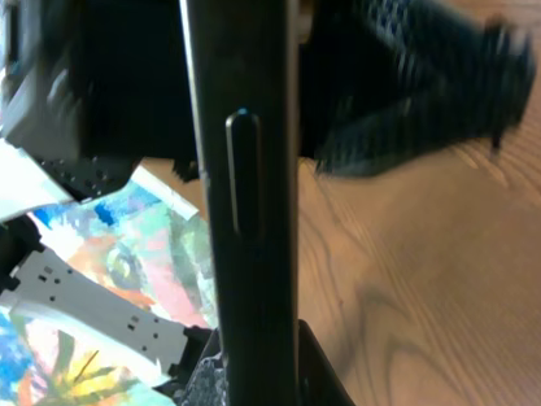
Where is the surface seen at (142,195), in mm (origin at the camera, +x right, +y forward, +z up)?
(-318, 1023, 19)

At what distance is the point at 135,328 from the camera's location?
44.9cm

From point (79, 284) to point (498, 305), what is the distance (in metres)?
0.423

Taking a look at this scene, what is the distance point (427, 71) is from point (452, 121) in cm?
1.5

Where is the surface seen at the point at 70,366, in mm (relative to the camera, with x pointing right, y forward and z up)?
(-597, 1218, -488)

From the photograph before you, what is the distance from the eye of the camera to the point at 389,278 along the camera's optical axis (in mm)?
554

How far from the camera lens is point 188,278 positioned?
1132 millimetres

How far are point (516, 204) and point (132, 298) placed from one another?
3.156 ft

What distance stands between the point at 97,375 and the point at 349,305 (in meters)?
0.994

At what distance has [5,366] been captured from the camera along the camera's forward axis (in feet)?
3.897

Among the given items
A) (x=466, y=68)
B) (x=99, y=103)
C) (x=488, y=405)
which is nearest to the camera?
(x=466, y=68)

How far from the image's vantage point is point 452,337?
43.4 centimetres

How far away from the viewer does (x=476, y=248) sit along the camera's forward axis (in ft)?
1.588

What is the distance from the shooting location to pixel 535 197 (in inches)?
18.50

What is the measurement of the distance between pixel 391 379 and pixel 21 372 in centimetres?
119.0

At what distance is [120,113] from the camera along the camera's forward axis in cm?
12.9

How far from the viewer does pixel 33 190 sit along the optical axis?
10.25 inches

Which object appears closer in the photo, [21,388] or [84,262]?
[84,262]

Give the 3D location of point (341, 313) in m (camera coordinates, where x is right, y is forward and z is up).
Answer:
(0.096, 0.579, -0.150)

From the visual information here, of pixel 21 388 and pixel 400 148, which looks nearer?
pixel 400 148

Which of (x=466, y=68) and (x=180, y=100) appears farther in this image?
(x=180, y=100)

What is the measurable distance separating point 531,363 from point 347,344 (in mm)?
215

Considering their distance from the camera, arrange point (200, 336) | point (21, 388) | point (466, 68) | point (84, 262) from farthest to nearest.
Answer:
point (21, 388) > point (84, 262) > point (200, 336) > point (466, 68)
